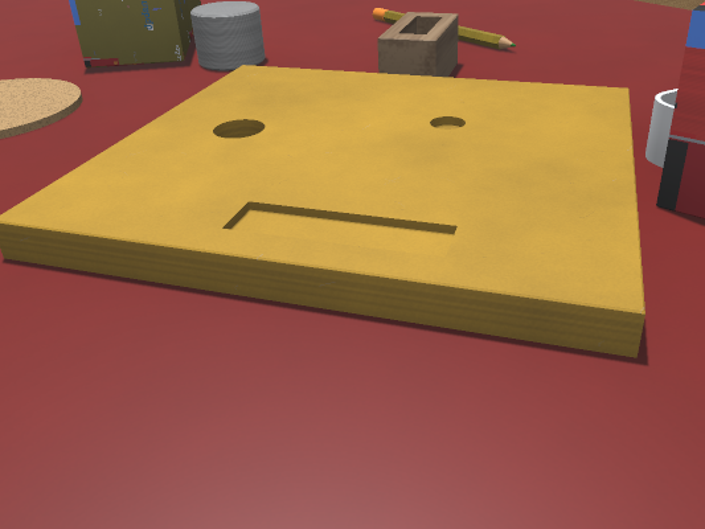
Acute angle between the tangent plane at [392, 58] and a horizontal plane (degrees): 90
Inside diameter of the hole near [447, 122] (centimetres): 1.5
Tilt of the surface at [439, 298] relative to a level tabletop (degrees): 90
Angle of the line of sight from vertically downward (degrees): 57
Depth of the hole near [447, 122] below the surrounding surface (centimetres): 0.4
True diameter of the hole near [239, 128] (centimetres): 2.1
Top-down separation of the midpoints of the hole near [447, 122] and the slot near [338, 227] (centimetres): 9.2
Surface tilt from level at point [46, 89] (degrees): 0
